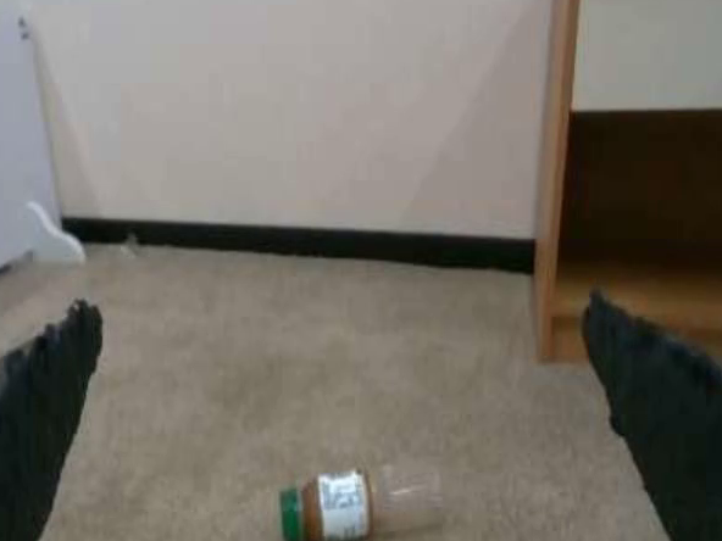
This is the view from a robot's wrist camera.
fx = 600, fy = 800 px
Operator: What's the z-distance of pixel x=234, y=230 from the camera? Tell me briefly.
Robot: Pixel x=234, y=230 is at a depth of 1.31 m.
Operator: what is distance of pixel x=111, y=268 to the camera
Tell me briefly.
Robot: Pixel x=111, y=268 has a depth from the camera of 1.25 m.
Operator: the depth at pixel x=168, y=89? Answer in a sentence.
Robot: From the viewpoint of this photo, pixel x=168, y=89 is 1.26 m away.
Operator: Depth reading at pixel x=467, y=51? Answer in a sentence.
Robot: Seen from the camera, pixel x=467, y=51 lies at a depth of 1.11 m.
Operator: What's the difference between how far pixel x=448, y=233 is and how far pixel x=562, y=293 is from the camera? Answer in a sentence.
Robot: With pixel x=562, y=293 set to zero depth, pixel x=448, y=233 sits at 0.30 m.
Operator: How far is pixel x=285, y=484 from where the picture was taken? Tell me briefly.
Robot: The image puts pixel x=285, y=484 at a depth of 0.67 m.
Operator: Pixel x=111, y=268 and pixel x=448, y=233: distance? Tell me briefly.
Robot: The Euclidean distance from pixel x=111, y=268 to pixel x=448, y=233 measures 0.72 m.
